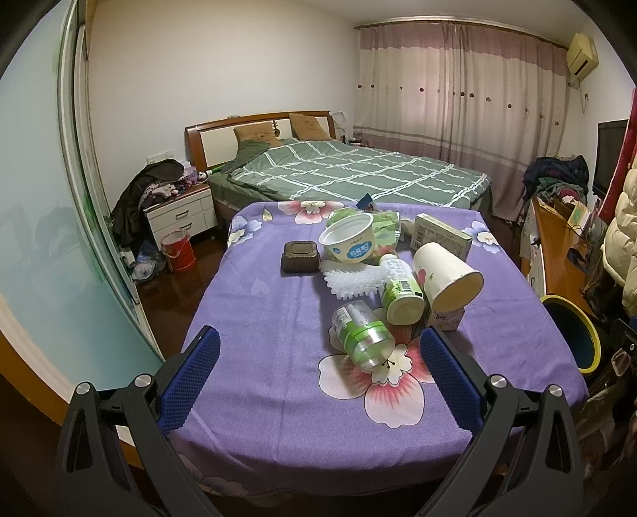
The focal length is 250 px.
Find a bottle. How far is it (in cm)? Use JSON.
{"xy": [403, 298], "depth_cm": 28.3}
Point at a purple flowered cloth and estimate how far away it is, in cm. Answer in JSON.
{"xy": [284, 413], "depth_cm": 21.8}
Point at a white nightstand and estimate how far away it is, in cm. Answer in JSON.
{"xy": [191, 210], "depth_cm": 176.1}
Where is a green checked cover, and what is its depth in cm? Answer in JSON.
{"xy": [330, 171], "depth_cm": 171.2}
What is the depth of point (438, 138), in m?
2.583
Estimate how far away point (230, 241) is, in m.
0.554
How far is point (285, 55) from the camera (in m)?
2.070
